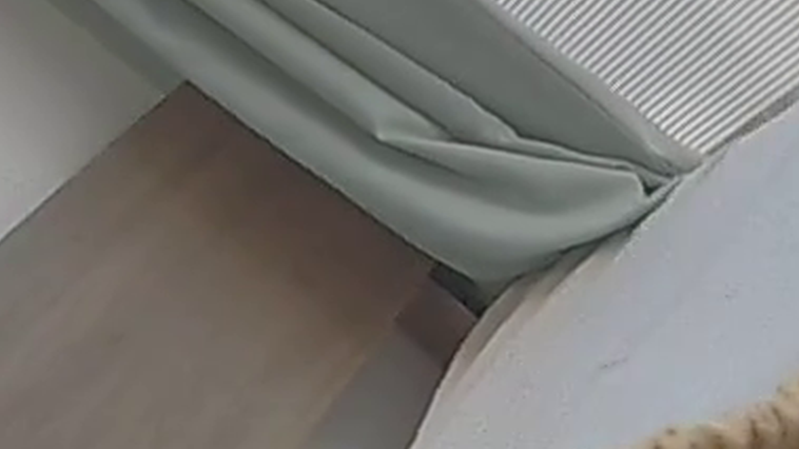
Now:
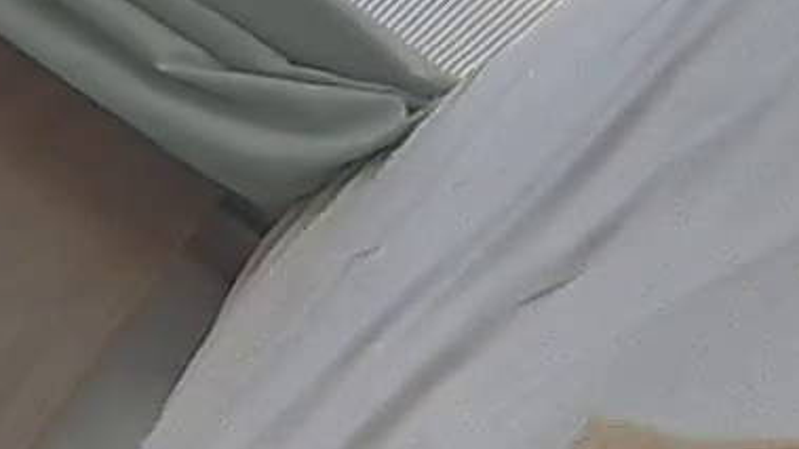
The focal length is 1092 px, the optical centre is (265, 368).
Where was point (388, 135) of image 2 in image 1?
[623, 217]
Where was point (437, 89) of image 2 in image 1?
[676, 168]
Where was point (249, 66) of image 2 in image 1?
[473, 136]
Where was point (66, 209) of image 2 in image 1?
[272, 282]
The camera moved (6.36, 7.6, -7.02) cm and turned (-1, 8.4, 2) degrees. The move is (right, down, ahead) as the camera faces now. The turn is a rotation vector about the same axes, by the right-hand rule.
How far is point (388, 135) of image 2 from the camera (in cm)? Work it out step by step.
In image 1: (623, 217)
Lens distortion: too large to triangulate
Estimated depth ≈ 121.3 cm
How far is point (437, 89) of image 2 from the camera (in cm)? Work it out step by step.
In image 1: (676, 168)
Lens distortion: too large to triangulate
Estimated depth ≈ 123.1 cm
